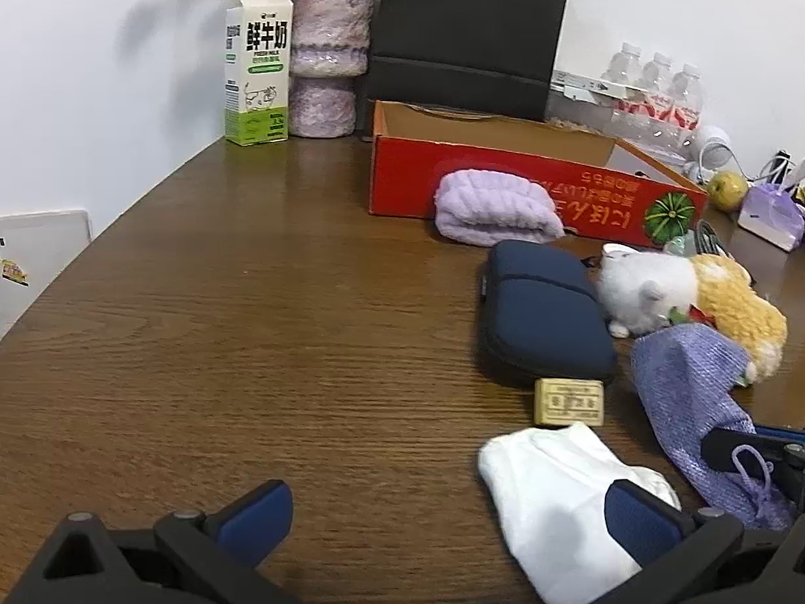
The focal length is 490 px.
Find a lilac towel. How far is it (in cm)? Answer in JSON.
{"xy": [686, 367], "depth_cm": 19.9}
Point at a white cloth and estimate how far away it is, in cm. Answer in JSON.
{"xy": [548, 480], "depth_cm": 18.8}
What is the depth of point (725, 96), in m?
0.714
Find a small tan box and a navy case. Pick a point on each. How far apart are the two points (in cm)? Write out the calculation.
Small tan box: pixel (562, 400), depth: about 22.2 cm
Navy case: pixel (540, 326), depth: about 24.9 cm
Gap in the image plane: about 3.7 cm
Depth gap = 24.9 - 22.2 = 2.7 cm
Total distance = sqrt(gap in the image plane^2 + depth gap^2) = sqrt(3.7^2 + 2.7^2) = 4.6 cm
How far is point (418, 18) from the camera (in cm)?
54.4
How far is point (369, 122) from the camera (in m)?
0.626
